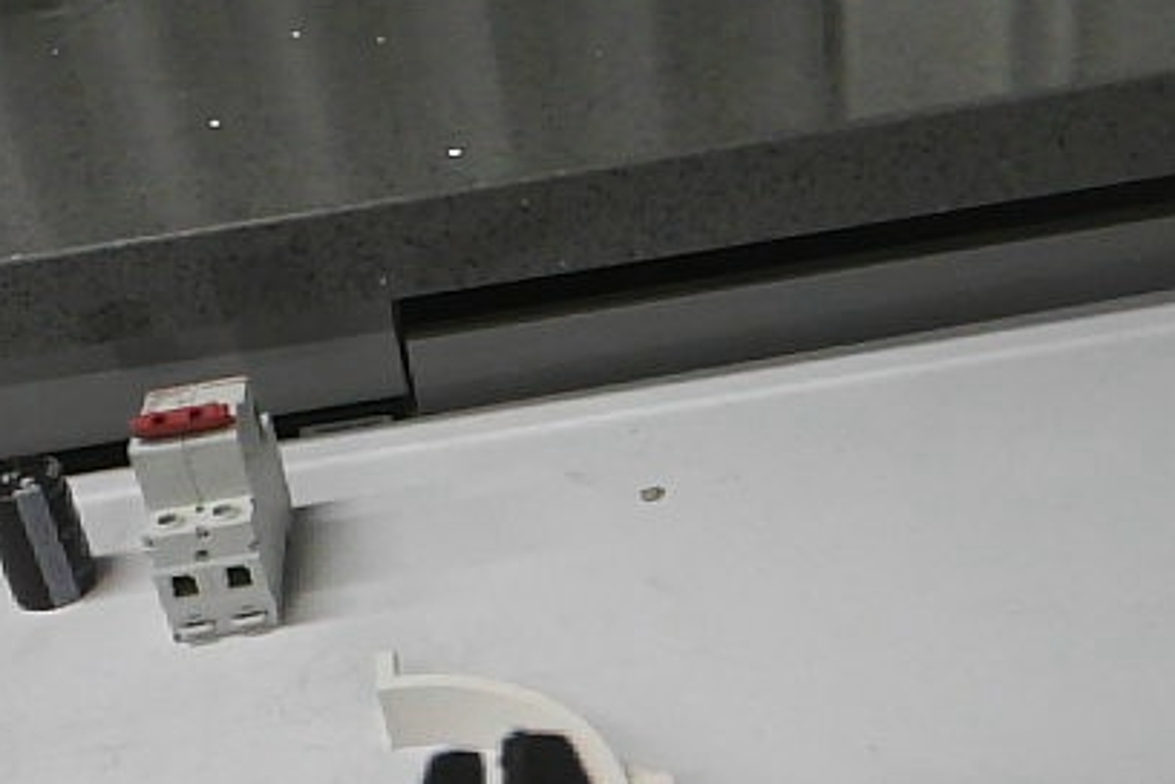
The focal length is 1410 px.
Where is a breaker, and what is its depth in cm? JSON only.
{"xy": [203, 448], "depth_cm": 44.6}
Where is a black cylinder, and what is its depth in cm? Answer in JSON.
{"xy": [24, 497], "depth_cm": 47.5}
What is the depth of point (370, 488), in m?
0.535
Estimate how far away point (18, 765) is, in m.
0.421
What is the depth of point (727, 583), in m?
0.447
